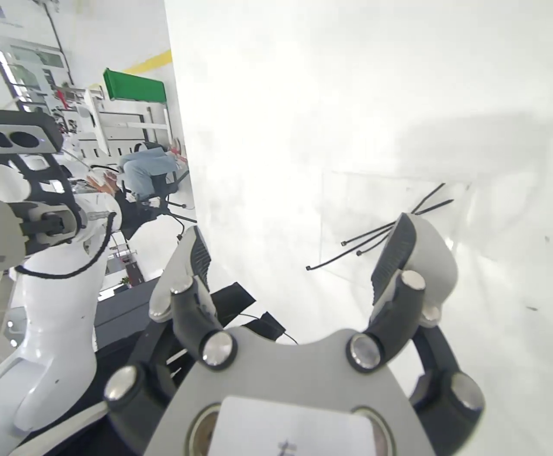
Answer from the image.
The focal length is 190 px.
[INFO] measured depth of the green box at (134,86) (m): 1.88
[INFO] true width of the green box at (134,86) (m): 0.24
